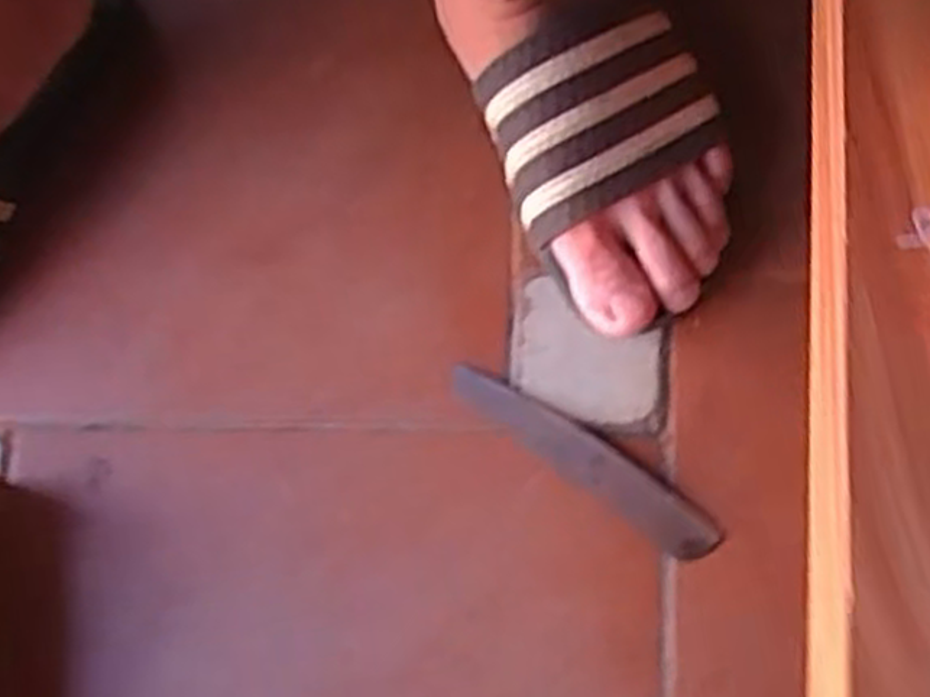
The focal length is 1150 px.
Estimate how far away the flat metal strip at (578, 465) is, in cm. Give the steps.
Edges: (467, 367), (711, 554)
True size ≈ 14.1 cm
Size in the image = √((711 − 467)² + (554 − 367)²) = 307 px
Depth = focal length × true size ÷ size in the image = 1150 × 14.1 ÷ 307 = 52.8 cm
